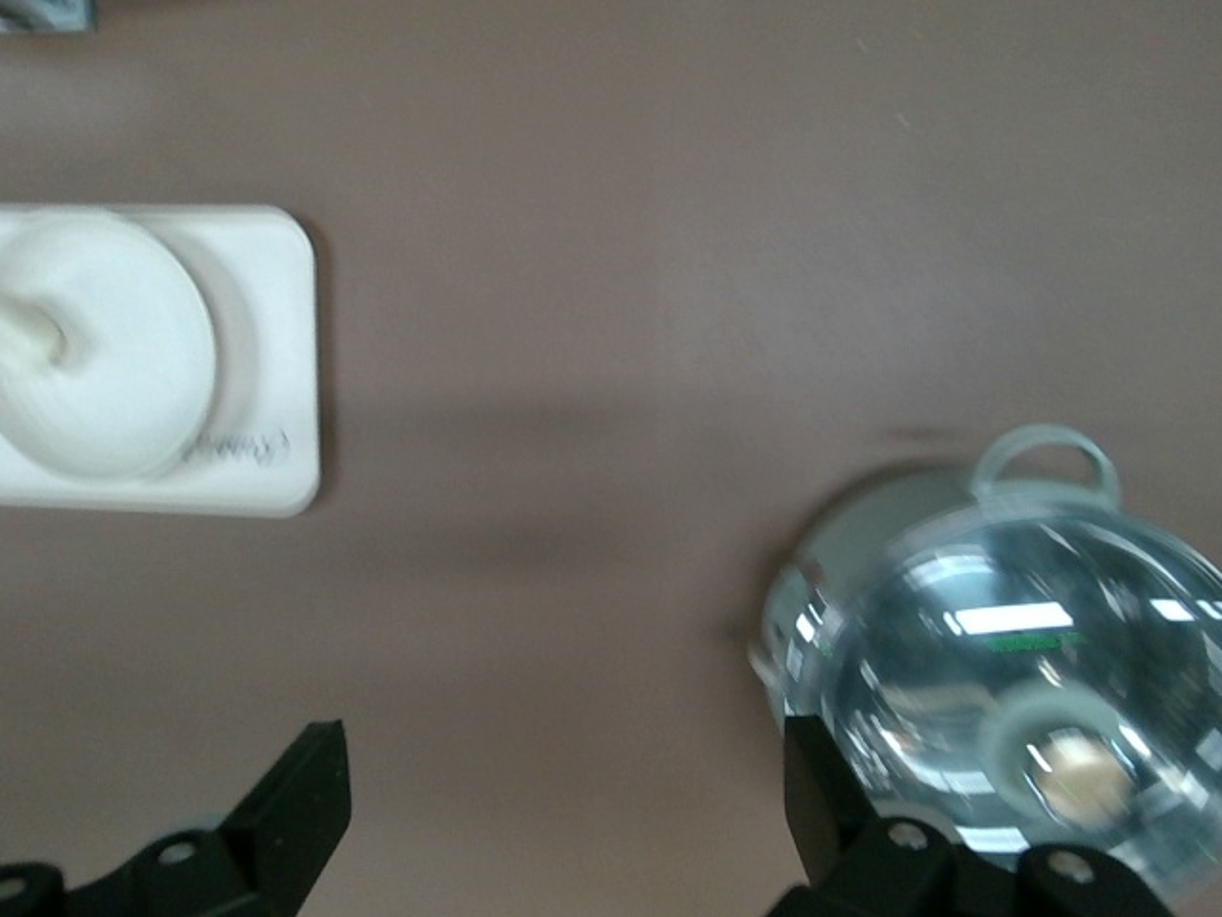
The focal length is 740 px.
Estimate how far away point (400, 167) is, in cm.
52.3
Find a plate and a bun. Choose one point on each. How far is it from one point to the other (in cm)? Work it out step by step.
Plate: pixel (115, 363), depth ≈ 56.0 cm
Bun: pixel (1081, 780), depth ≈ 34.1 cm
Offset across the image ≈ 64.0 cm
Depth offset = 56.0 - 34.1 = 21.9 cm
Straight-line distance = √(offset across the image² + depth offset²) = √(64.0² + 21.9²) = 67.6 cm
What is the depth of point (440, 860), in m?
0.594
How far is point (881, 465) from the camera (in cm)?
51.5
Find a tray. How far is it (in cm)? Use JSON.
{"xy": [268, 344], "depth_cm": 54.6}
